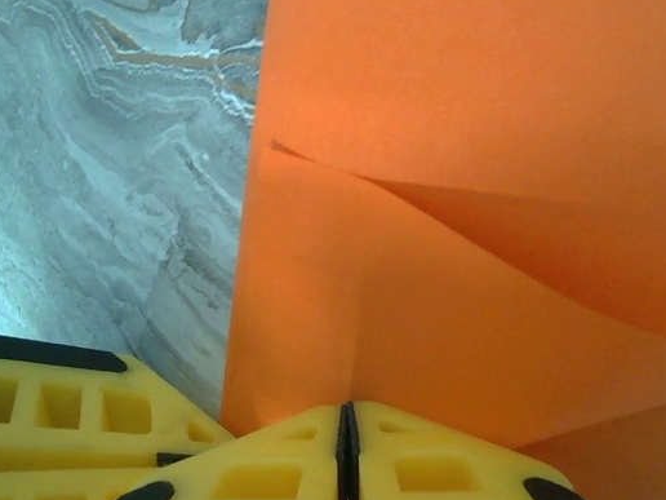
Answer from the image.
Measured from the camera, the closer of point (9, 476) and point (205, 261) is point (9, 476).
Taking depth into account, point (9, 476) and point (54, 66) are 9.8 centimetres apart.
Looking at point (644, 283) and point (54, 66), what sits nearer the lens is point (644, 283).
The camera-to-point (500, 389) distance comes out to 7.6 centimetres.
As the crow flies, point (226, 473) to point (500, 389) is 4.1 centimetres.
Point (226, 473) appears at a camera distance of 6.9 centimetres.
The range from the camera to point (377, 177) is 8.1 centimetres.
